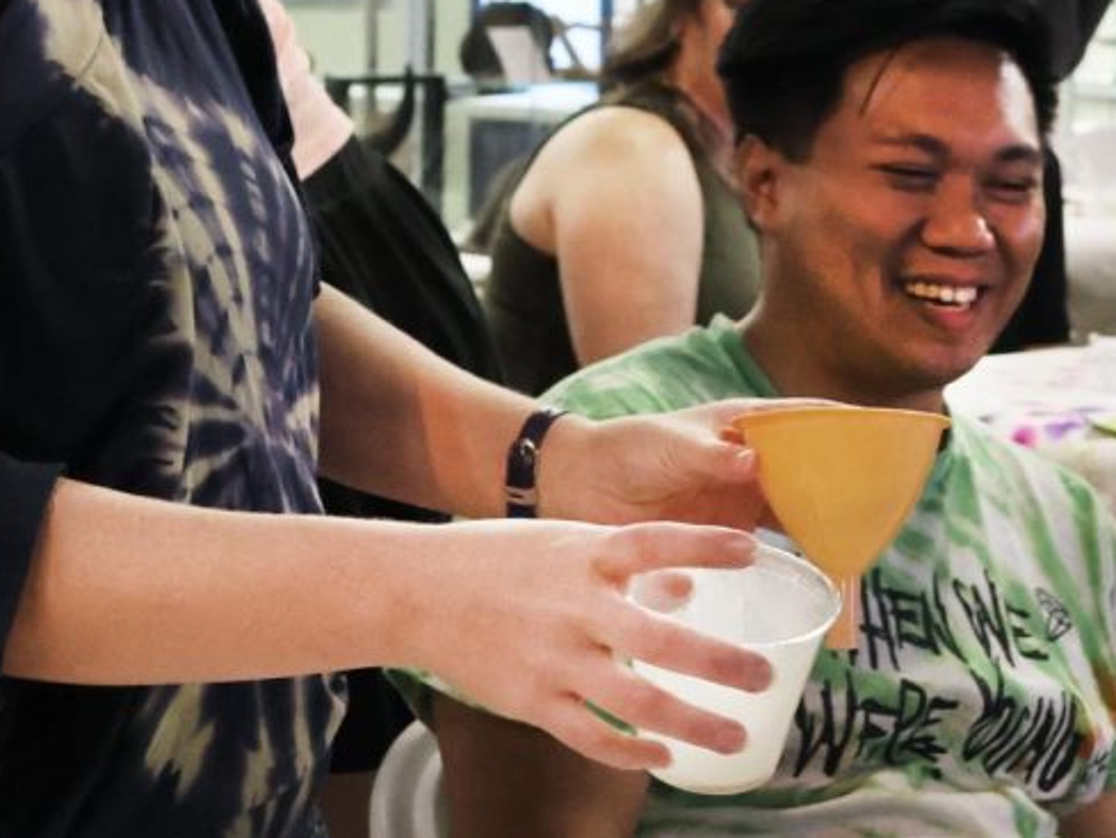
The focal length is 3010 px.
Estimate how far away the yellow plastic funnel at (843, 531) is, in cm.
161.9
